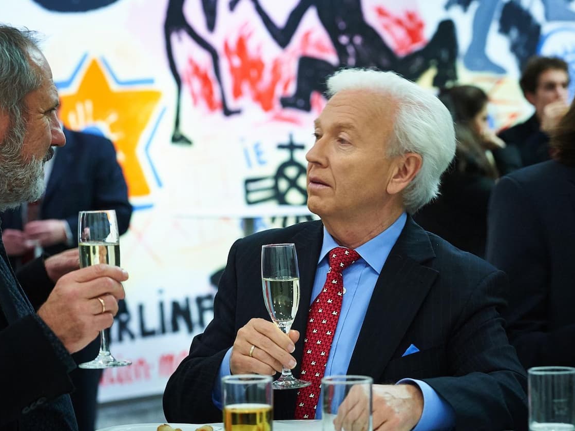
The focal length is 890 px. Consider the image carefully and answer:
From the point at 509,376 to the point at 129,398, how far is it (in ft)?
12.3

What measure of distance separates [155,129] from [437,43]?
227 cm

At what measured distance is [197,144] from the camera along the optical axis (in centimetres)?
573

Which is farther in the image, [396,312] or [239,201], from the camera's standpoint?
[239,201]

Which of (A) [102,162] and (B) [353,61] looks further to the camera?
(B) [353,61]

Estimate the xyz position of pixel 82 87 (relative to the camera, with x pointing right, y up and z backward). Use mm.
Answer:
(-1236, 769, -5391)

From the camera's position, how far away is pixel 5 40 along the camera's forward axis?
217 centimetres

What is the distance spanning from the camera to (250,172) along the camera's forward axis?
592 centimetres

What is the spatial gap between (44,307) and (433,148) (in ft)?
3.85

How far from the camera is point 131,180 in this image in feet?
18.2

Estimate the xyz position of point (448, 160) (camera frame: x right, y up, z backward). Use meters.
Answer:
(0.47, 0.16, -2.59)

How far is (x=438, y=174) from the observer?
2592 millimetres

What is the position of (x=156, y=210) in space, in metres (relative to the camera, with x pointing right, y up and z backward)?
(-0.82, 0.03, -5.61)

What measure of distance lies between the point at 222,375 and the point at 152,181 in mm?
3524

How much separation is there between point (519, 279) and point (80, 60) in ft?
11.7

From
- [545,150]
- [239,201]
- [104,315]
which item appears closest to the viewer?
[104,315]

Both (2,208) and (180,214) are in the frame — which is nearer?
(2,208)

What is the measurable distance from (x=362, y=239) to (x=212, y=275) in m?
3.41

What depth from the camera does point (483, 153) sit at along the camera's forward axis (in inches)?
170

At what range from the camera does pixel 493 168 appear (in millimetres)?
4595

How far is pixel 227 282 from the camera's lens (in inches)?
98.6

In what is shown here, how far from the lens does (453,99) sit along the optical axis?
14.9 feet

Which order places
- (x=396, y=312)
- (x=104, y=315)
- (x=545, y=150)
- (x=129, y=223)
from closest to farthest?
(x=104, y=315), (x=396, y=312), (x=545, y=150), (x=129, y=223)
